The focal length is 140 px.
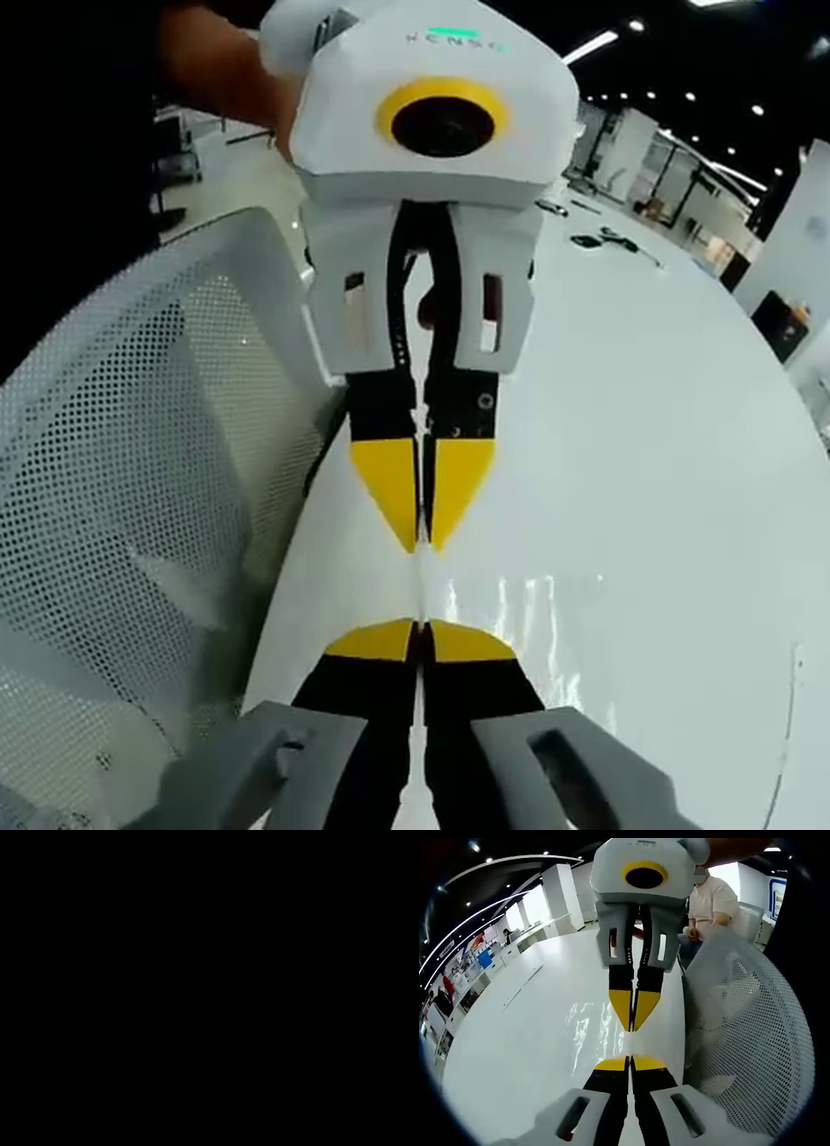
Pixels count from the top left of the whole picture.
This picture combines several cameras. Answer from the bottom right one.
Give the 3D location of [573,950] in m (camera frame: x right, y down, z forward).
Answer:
(-0.274, -0.213, 0.614)

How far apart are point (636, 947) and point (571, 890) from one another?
4.50 m

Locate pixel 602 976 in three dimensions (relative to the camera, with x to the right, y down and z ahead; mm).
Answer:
(-78, -51, 399)

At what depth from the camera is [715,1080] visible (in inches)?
5.42

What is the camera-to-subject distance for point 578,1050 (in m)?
0.23

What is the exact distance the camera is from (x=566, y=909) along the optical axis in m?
3.30

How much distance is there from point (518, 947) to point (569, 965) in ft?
8.74

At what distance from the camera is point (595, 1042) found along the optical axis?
0.784 feet

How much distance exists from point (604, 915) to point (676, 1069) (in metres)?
0.23

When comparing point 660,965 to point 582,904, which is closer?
point 660,965

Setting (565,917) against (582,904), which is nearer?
(565,917)

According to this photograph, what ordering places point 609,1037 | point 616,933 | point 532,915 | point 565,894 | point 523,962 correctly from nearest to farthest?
1. point 616,933
2. point 609,1037
3. point 523,962
4. point 565,894
5. point 532,915

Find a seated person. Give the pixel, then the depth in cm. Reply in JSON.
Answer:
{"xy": [711, 902], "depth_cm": 55.3}

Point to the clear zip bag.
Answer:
(589, 1024)

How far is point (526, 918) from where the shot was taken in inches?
149.24

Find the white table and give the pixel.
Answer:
(509, 1043)

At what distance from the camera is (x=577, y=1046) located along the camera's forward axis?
236 mm

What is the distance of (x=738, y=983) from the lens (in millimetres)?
163

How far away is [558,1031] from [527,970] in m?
0.53

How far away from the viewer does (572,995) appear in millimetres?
351
